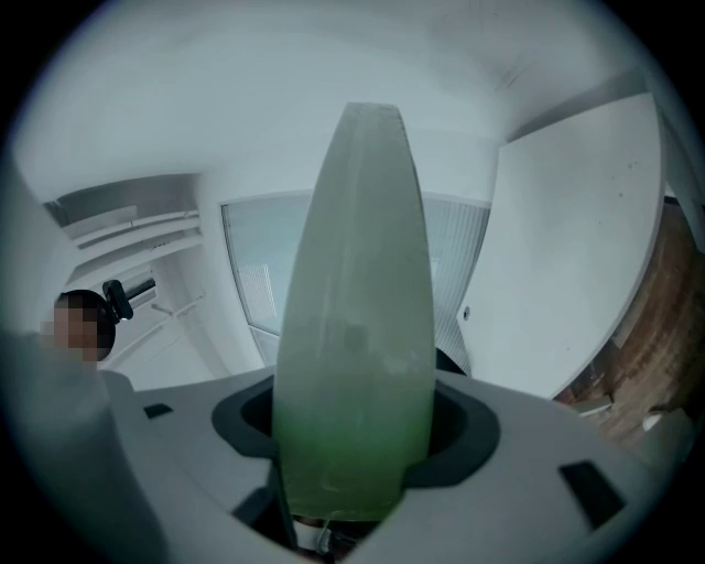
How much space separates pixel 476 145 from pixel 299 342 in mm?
896

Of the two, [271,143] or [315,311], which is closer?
[315,311]

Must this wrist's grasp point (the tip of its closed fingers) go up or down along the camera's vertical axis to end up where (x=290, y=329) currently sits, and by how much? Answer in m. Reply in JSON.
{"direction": "up", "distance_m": 0.030}

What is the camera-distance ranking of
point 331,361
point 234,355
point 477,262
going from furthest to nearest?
point 234,355
point 477,262
point 331,361

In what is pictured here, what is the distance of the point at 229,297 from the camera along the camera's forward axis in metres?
1.338

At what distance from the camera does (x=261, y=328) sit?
139.5 cm

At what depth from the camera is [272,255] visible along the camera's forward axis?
1.010 m

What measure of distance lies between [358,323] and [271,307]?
1341 mm

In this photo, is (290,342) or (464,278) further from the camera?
(464,278)

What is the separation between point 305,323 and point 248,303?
1542 millimetres

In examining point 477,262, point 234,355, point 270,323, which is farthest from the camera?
point 234,355

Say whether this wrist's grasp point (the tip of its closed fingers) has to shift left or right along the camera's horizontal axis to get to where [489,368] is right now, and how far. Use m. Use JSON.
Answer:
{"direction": "right", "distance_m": 0.455}

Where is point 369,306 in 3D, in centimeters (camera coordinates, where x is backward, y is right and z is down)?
(-7.6, 0.7, 1.2)

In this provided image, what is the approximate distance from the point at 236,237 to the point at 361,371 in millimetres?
1361

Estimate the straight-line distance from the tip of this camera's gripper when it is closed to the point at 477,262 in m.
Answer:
0.786

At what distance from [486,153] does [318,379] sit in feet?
2.986

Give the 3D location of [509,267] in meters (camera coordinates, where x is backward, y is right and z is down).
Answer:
(-0.410, 0.483, -0.046)

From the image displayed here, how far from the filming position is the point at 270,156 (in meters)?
0.736

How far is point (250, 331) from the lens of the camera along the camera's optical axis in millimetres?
1453

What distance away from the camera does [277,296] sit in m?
1.152

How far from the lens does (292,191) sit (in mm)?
793

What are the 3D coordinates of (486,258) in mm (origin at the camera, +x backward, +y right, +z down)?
(-572, 533, -96)

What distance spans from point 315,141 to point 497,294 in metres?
1.010

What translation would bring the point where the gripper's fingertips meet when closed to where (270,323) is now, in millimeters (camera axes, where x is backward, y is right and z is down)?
(-1207, -721, 302)

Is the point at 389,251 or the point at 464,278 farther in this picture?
the point at 464,278

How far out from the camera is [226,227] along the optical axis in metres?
1.032

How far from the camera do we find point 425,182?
0.614m
